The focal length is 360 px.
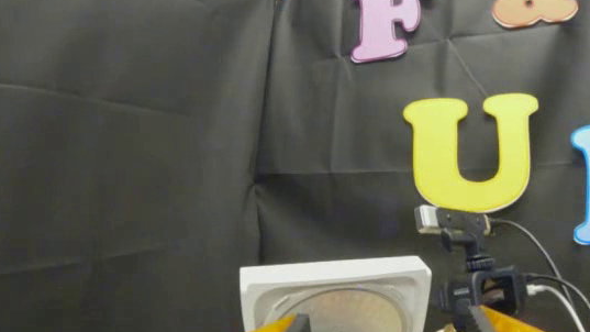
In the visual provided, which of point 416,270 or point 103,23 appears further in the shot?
point 103,23

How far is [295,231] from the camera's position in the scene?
3.470 ft

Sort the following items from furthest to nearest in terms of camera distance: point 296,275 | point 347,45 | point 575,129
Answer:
1. point 347,45
2. point 575,129
3. point 296,275

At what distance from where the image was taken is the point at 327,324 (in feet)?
1.35

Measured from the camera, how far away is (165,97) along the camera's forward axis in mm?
904

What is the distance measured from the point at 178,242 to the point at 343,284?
621 mm

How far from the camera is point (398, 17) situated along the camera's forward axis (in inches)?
38.25

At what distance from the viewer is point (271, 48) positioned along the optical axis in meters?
1.21

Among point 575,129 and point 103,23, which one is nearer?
point 575,129

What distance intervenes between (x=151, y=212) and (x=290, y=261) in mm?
449

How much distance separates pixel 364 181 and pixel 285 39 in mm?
661

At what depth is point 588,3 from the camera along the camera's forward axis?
60.1cm

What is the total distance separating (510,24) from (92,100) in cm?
111.1

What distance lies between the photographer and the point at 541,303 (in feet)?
2.03

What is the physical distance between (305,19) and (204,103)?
0.52 meters

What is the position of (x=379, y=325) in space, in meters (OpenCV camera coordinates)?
(0.106, 0.255, 0.434)

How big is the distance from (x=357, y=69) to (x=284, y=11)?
1.513ft

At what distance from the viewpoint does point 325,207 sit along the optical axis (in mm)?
1005

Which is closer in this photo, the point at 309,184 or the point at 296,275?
the point at 296,275

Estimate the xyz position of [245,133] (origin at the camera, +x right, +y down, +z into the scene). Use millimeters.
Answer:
(-161, -115, 1111)

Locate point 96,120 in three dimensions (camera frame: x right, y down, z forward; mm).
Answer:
(-491, -118, 749)

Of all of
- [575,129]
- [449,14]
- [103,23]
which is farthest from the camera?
[449,14]

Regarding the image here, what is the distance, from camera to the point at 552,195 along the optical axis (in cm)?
64.8
